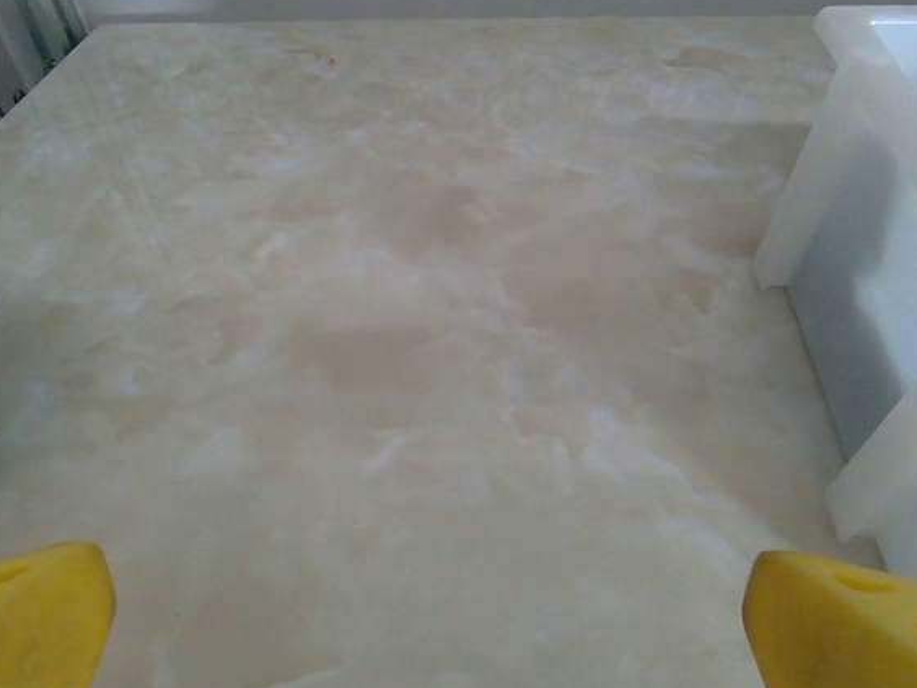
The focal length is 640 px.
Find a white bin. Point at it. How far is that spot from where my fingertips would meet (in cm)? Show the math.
Where the fingertips would meet: at (426, 581), depth ~ 9.4 cm
White bin: at (860, 232), depth ~ 17.3 cm
Forward = object depth - fingertip depth = 17.3 - 9.4 = 7.9 cm
Right of the fingertips ~ 11.9 cm
Down from the fingertips ~ -6.6 cm
Total distance = sqrt(forward**2 + right**2 + down**2) = sqrt(7.9**2 + 11.9**2 + (-6.6)**2) = 15.7 cm
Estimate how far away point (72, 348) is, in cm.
21.9
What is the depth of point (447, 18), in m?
0.410
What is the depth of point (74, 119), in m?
0.328
